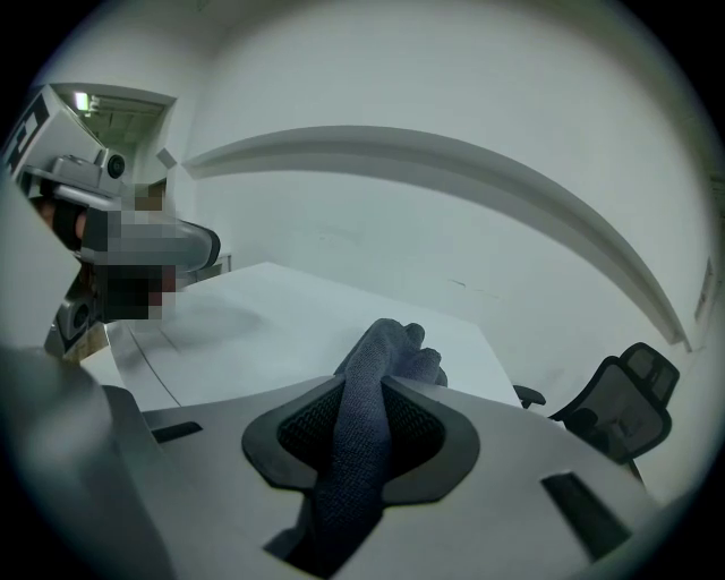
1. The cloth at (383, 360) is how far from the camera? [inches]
approx. 4.1 inches
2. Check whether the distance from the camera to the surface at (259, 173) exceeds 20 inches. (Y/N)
Y
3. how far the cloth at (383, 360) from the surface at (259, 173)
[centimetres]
approx. 118.3 centimetres
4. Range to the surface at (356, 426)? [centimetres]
approx. 7.7 centimetres
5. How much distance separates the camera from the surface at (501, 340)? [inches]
approx. 26.0 inches
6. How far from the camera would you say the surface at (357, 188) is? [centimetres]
approx. 67.9 centimetres
